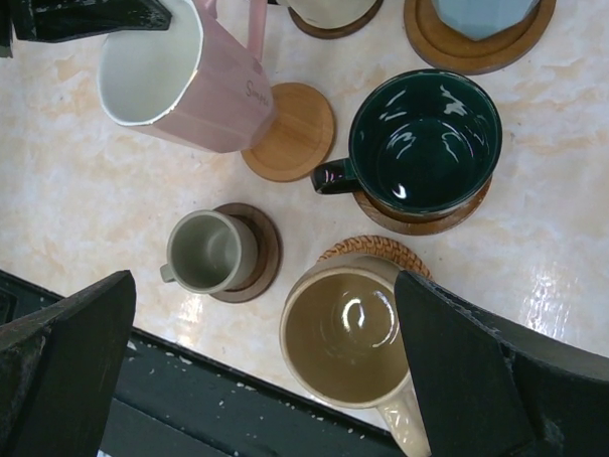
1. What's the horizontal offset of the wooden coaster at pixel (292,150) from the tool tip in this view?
right 1.9 centimetres
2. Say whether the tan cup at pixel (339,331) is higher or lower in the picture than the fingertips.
lower
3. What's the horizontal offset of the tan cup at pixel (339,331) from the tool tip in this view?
right 5.3 centimetres
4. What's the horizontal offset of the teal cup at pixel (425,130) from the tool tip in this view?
right 11.8 centimetres
